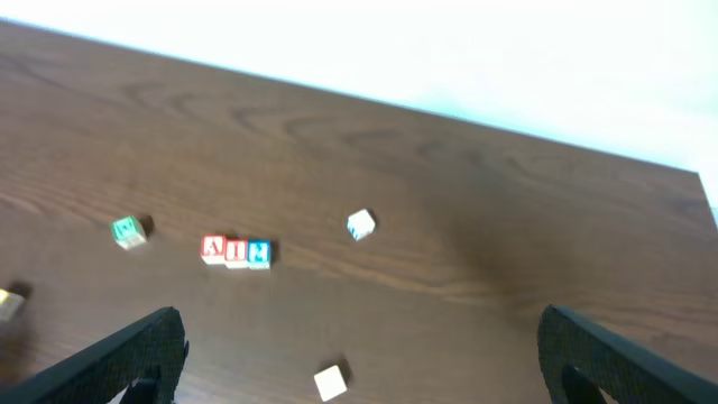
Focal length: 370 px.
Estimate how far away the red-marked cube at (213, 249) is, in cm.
51.0
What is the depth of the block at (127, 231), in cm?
51.8
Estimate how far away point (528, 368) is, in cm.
49.9
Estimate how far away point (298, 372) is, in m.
0.467
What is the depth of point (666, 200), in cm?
66.3
